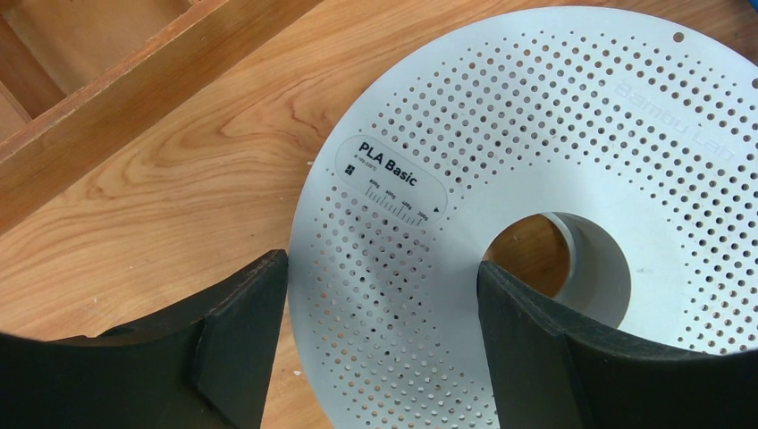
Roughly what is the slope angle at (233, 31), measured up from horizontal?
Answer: ~90°
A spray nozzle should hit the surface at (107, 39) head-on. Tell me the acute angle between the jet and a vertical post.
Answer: ~0°
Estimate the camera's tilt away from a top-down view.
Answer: ~3°
